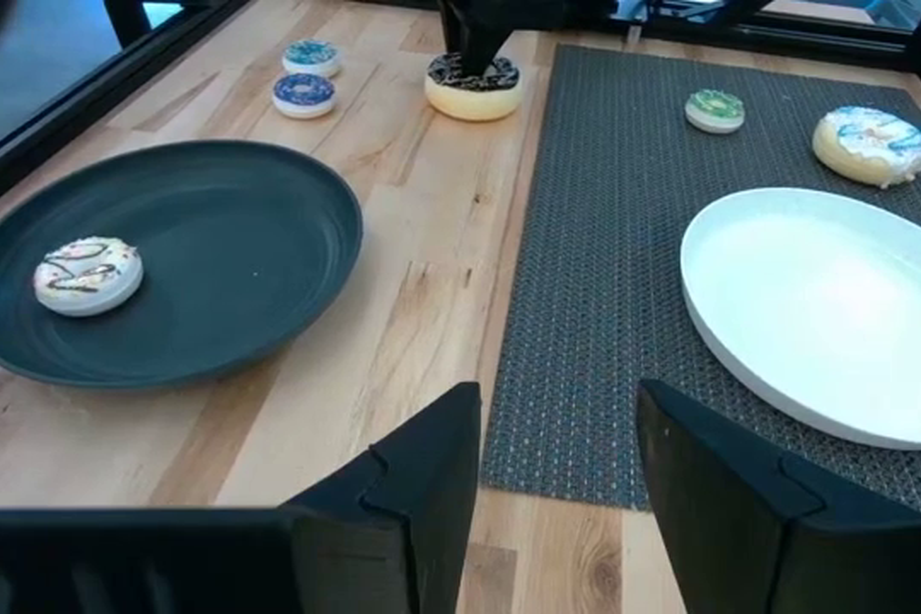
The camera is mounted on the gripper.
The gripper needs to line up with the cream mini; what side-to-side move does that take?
22.5 cm to the left
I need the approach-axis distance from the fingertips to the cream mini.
16.8 cm
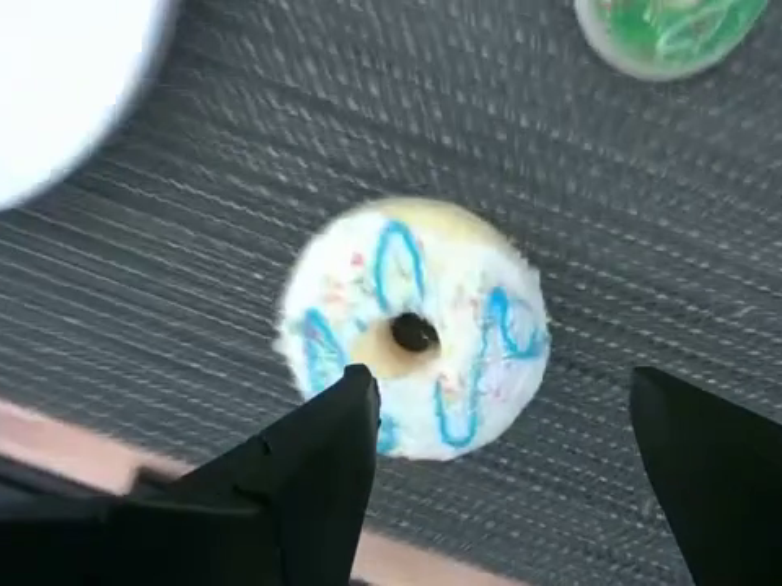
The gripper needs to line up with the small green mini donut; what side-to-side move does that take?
4.5 cm to the right
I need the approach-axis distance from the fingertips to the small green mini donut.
5.7 cm
